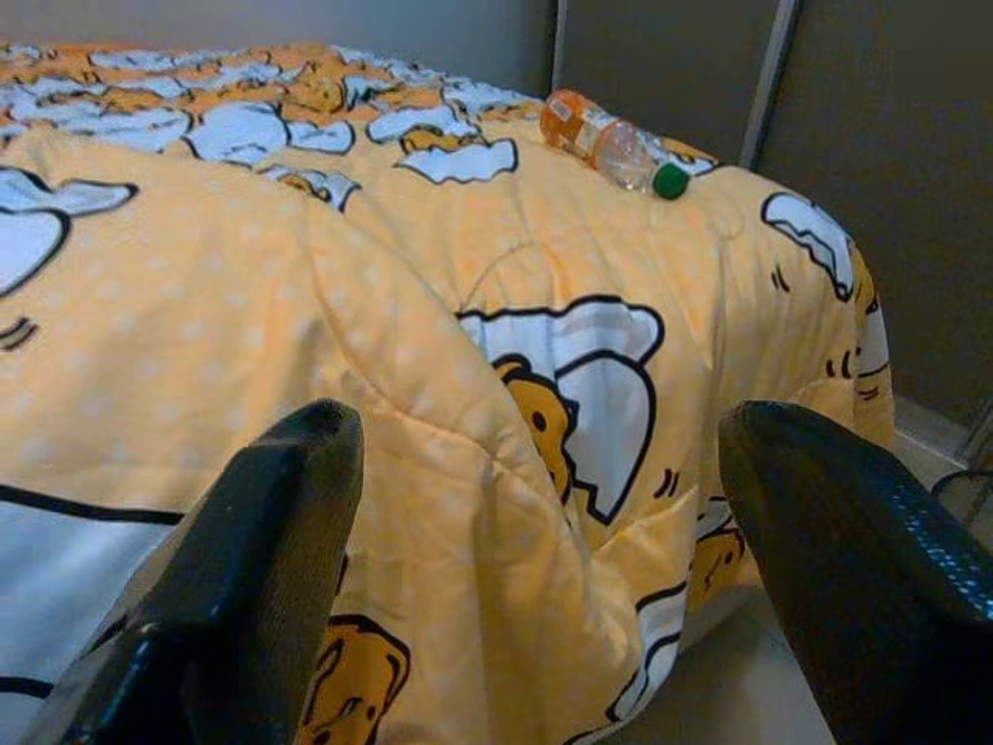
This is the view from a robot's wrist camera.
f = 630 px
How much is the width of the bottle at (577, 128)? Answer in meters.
0.058 m
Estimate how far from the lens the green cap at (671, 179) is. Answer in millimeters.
574 mm
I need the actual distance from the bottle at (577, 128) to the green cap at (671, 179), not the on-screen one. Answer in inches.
4.6 in
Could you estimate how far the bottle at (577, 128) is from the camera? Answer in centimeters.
63.0 cm
